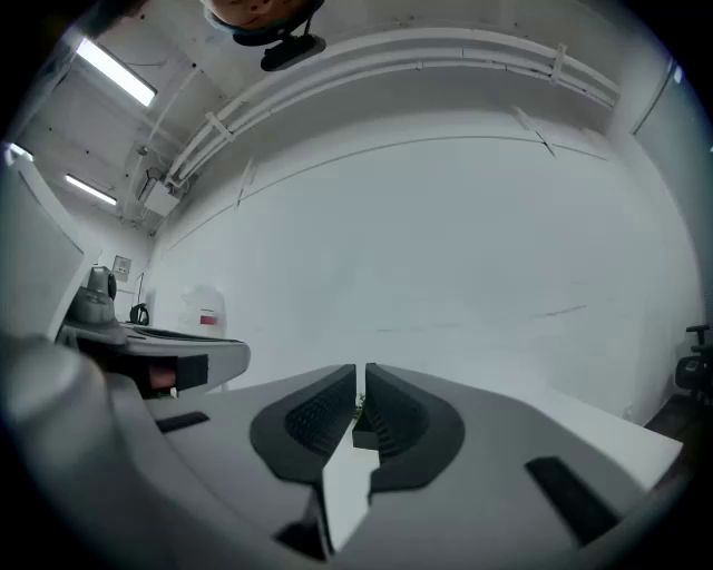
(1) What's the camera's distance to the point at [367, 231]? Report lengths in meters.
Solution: 0.768 m
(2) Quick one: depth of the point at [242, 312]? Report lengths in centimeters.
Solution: 92.7 cm
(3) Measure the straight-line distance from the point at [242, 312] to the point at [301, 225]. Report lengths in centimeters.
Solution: 65.0 cm
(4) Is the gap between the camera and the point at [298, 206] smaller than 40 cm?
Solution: No
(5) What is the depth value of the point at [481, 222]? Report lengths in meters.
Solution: 0.609 m
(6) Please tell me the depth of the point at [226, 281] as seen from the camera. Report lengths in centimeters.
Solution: 104.8 cm
